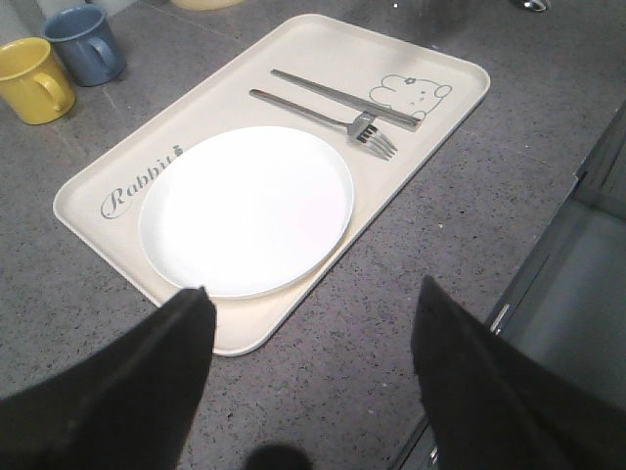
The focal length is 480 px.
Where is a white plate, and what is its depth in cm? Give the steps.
Position in the image: (250, 208)
Endpoints: (142, 243), (351, 180)
Apparent size = √((351 − 142)² + (243 − 180)²) = 218 px
True size ≈ 18.0 cm
Distance = focal length × true size / apparent size = 480 × 18.0 / 218 = 39.6 cm
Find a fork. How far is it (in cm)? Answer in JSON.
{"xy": [364, 132], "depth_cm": 44.5}
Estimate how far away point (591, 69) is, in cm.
47.7
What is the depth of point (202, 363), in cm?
10.9
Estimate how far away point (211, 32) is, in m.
0.623
